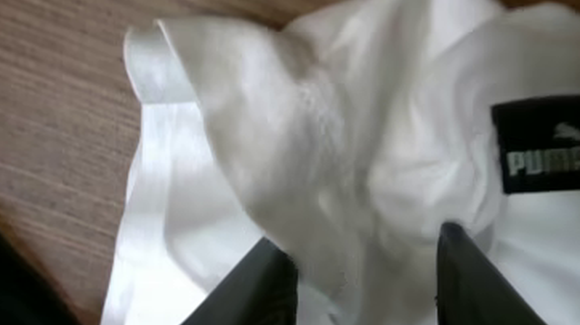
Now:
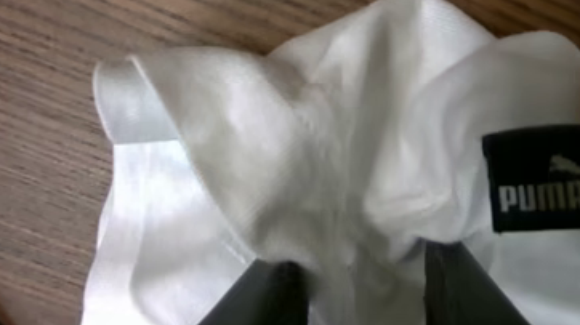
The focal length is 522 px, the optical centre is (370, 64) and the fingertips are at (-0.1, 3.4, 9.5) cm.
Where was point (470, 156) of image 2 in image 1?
[480, 124]
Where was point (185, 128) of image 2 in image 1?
[203, 96]
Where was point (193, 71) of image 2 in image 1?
[213, 41]
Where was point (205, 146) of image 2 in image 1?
[219, 115]
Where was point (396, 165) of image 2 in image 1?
[409, 133]
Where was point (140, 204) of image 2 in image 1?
[167, 159]
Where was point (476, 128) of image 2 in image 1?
[485, 99]
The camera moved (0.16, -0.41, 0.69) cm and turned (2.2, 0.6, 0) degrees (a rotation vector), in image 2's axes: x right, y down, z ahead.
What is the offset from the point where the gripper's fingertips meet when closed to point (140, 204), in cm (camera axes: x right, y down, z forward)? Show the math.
In image 1: (167, 159)
Lens distortion: small
Corrected for the turn = (167, 159) rotated by (-2.2, -0.6, 0) degrees = (159, 180)
Shift in y = 180 - 204 = -24 px
Pixels from centre = 180 - 64 = 116 px
Depth = (focal length * move down - pixels from centre * move ahead) / shift = (522 * (-0.41) - 116 * 0.69) / (-24) = (-214.02 - 80.04) / (-24) = -294.06 / (-24) = 12.3 cm
Right of the camera = (x - centre x) * depth / focal length = (140 - 370) * 12.3 / 522 = -5.4 cm
Down from the camera = (y - centre y) * depth / focal length = (204 - 64) * 12.3 / 522 = 3.3 cm
From the fingertips = (right, down, depth) - fingertips = (-5.4, 3.3, 12.3) - (-0.1, 3.4, 9.5) = (-5.3, -0.1, 2.8) cm
Between the fingers? no
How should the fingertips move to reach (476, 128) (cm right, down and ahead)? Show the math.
In image 1: (485, 99)
Lens distortion: small
Corrected for the turn = (485, 99) rotated by (-2.2, -0.6, 0) degrees = (480, 119)
Shift in y = 119 - 128 = -9 px, too small to triangulate
Depth by eye: about 9.8 cm
Right of the camera = (x - centre x) * depth / focal length = (476 - 370) * 9.8 / 522 = 2.0 cm
Down from the camera = (y - centre y) * depth / focal length = (128 - 64) * 9.8 / 522 = 1.2 cm
From the fingertips = (right, down, depth) - fingertips = (2.0, 1.2, 9.8) - (-0.1, 3.4, 9.5) = (2.1, -2.2, 0.3) cm
Between the fingers? no
